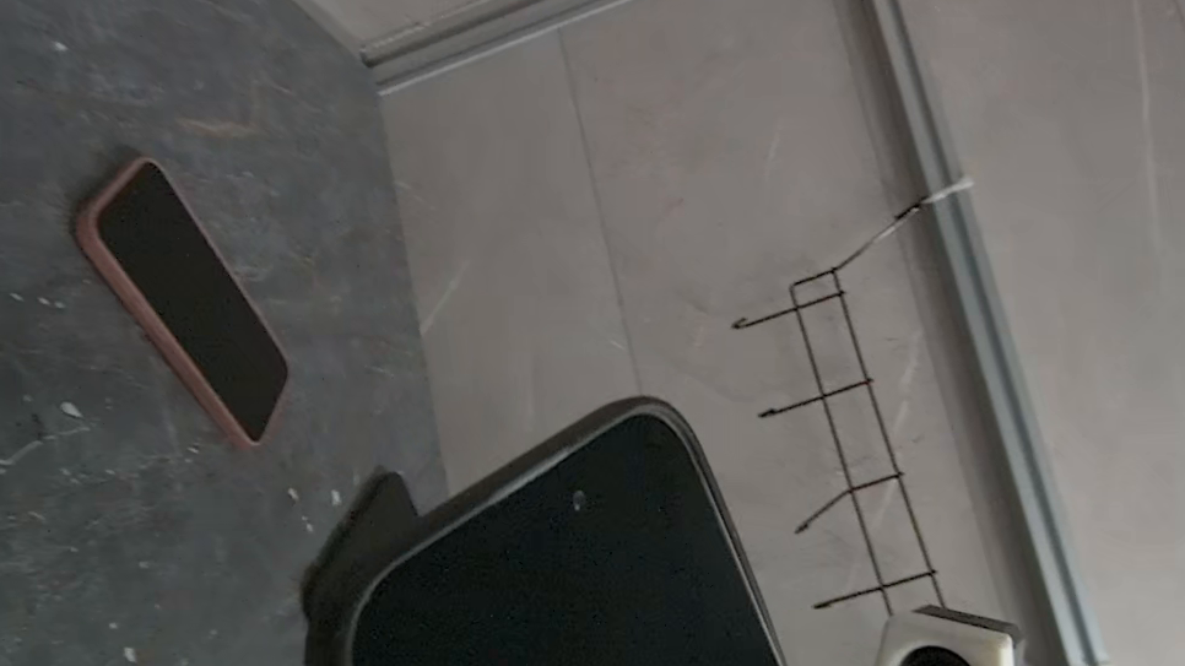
Prompt: How long do you think the pink-cased phone at (182,297) is?
[A] 9.0 cm
[B] 15.0 cm
[C] 5.4 cm
Response: B

